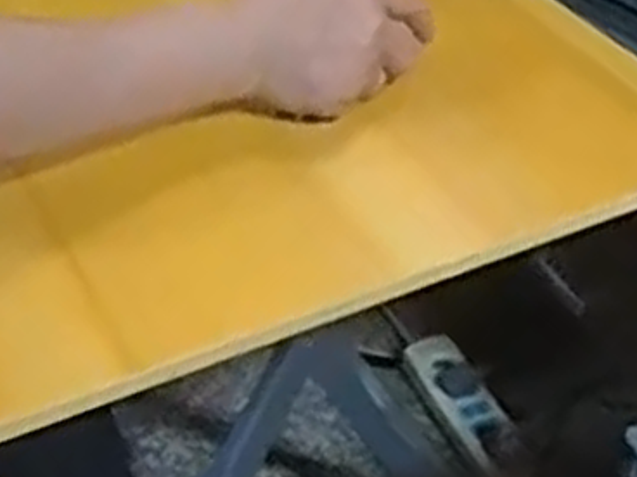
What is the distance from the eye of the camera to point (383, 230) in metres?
0.678

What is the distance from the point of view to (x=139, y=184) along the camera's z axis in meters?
0.658

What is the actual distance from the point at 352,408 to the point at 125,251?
25.49 inches

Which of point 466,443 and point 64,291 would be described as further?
point 466,443

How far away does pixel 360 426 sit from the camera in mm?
1241

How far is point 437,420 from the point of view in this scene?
1.232 metres

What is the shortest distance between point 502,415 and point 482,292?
14.6 cm

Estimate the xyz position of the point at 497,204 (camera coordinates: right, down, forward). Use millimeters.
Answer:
(100, -20, 699)

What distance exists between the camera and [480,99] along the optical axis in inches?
29.18

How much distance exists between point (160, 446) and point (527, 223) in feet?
2.090

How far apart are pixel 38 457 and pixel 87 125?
637mm

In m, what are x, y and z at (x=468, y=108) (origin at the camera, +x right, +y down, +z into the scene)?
(0.090, -0.079, 0.739)

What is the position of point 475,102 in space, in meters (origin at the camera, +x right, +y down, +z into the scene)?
(0.094, -0.082, 0.740)

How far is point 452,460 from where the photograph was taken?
3.962ft

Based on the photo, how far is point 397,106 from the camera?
0.747m

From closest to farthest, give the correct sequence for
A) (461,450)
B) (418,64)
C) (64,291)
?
(64,291) → (418,64) → (461,450)

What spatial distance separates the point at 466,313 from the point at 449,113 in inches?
23.47

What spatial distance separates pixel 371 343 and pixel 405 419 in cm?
13.5

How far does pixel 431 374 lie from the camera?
1274mm

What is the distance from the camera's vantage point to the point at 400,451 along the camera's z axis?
1221mm

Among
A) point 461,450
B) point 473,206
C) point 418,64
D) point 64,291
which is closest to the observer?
point 64,291

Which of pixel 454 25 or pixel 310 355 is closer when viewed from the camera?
pixel 454 25

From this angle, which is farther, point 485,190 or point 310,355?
point 310,355
